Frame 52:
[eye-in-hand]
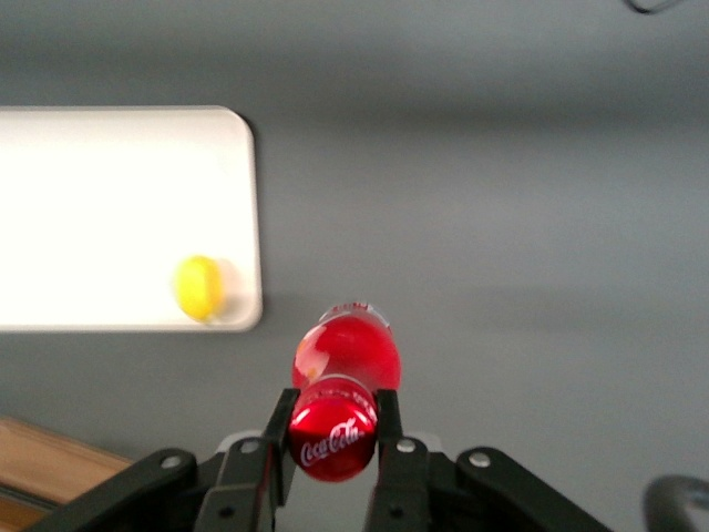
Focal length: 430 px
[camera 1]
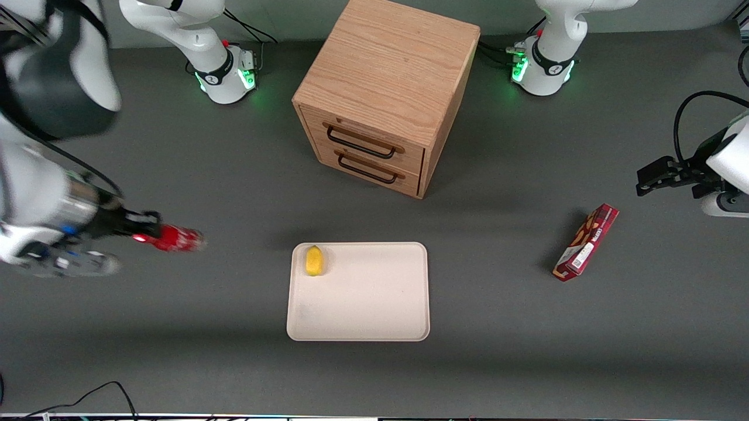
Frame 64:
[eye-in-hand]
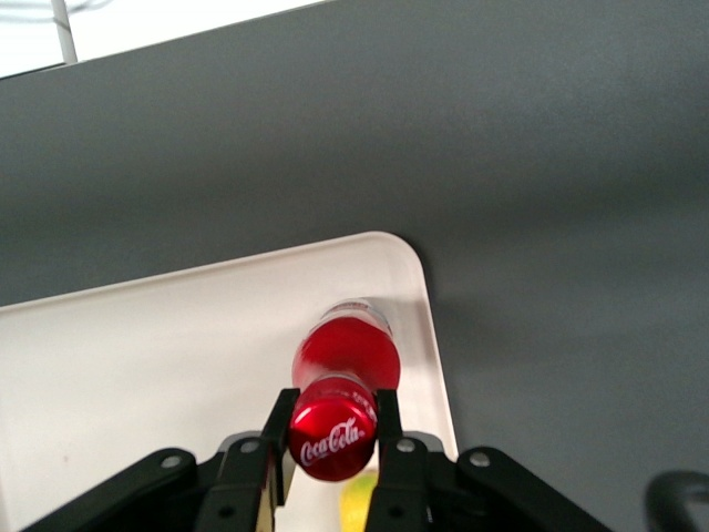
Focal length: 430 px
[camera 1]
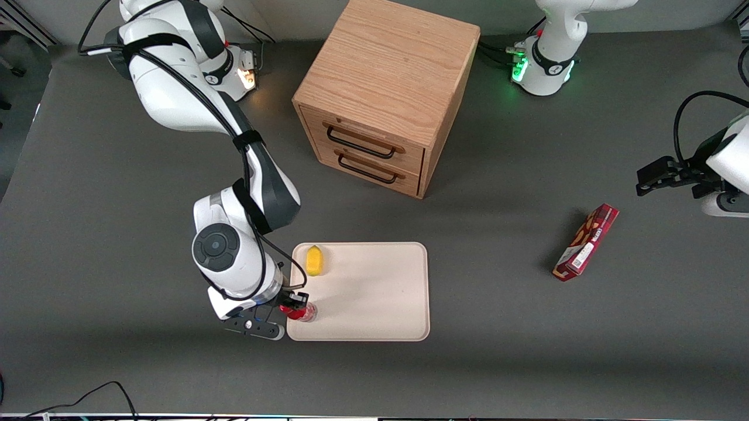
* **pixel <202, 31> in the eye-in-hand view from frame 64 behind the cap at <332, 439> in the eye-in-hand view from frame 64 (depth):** 19.7cm
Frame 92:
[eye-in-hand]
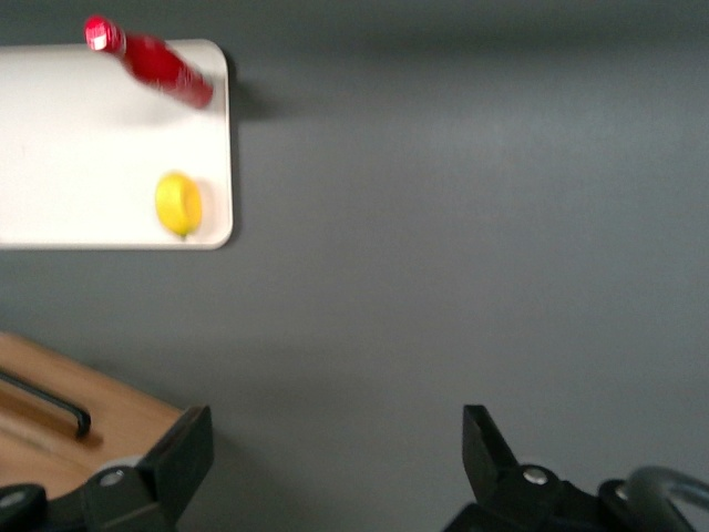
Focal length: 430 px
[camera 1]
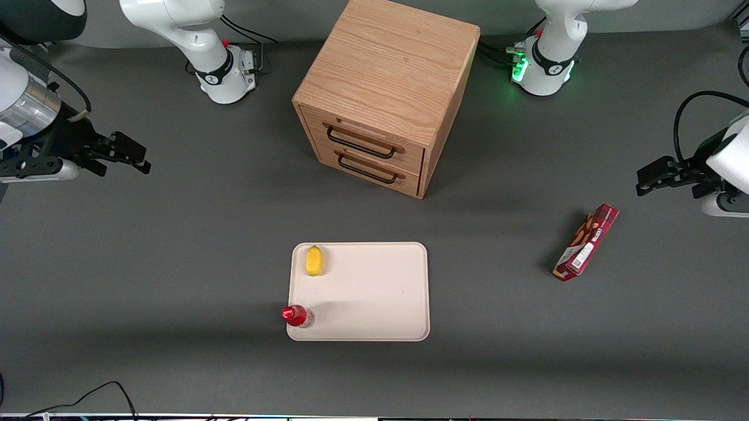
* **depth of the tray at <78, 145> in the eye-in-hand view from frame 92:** 58.1cm
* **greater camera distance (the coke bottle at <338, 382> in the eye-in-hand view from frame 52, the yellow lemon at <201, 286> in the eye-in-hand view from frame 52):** the yellow lemon
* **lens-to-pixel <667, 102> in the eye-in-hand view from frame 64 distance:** 30.0cm
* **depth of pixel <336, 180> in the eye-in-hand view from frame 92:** 55.8cm
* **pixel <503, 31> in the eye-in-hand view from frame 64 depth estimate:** 30.7cm
